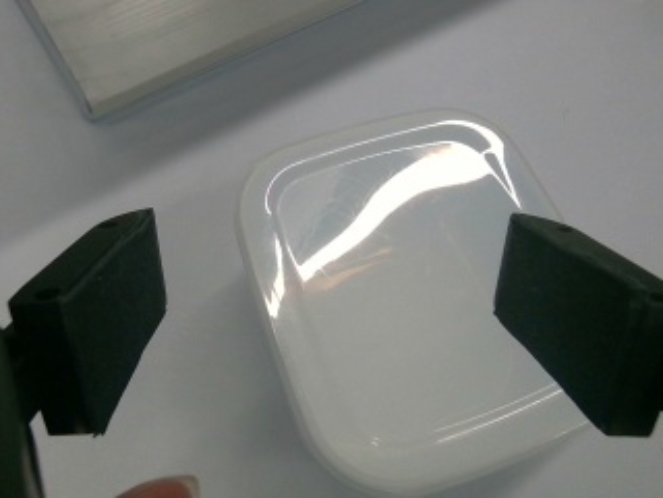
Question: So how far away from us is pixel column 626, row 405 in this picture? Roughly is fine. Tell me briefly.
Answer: 79 mm or so.

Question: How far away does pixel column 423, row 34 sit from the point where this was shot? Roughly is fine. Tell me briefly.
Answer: It's roughly 286 mm from the lens.

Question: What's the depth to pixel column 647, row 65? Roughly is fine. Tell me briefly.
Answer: Depth: 293 mm.

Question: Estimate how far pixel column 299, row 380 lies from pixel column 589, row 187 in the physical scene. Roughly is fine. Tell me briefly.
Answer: Approximately 204 mm.

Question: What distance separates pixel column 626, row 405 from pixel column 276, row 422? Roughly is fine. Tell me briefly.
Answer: ~138 mm

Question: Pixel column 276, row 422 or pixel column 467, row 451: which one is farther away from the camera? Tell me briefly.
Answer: Pixel column 276, row 422 is the more distant one.

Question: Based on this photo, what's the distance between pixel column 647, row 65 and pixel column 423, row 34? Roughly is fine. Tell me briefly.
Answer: 141 mm

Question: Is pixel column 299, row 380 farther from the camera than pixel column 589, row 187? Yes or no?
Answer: no

